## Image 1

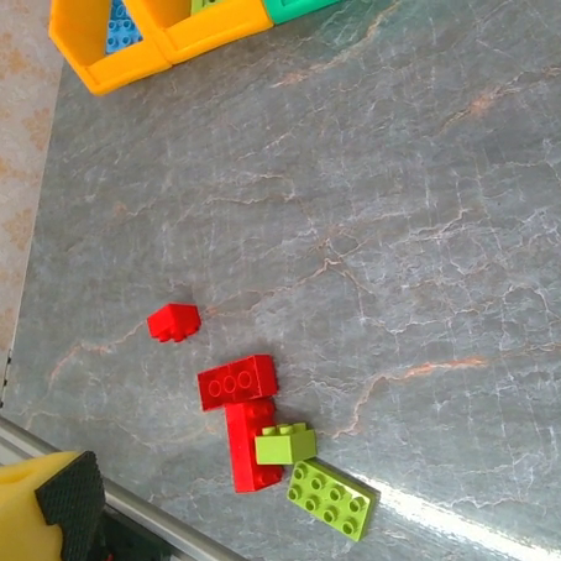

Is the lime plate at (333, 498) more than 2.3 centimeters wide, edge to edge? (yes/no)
yes
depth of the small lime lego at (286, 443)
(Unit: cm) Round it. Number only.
33
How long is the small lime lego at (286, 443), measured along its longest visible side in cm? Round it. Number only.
4
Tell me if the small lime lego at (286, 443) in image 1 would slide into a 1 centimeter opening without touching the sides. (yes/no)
no
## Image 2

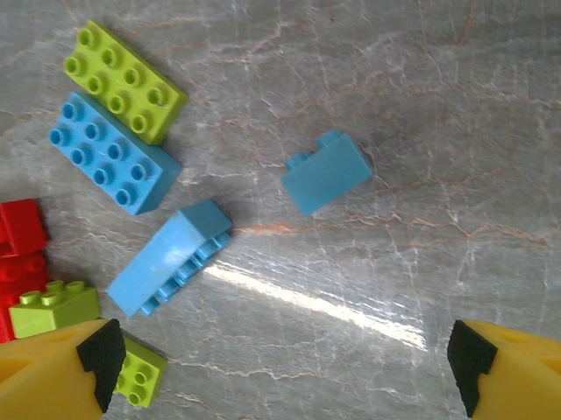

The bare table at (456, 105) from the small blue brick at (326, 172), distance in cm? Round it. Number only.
7
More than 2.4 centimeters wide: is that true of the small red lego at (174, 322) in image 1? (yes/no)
yes
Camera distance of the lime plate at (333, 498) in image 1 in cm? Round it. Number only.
33
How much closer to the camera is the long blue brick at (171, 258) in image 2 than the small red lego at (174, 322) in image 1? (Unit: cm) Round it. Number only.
25
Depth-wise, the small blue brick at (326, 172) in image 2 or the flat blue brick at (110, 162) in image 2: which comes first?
small blue brick
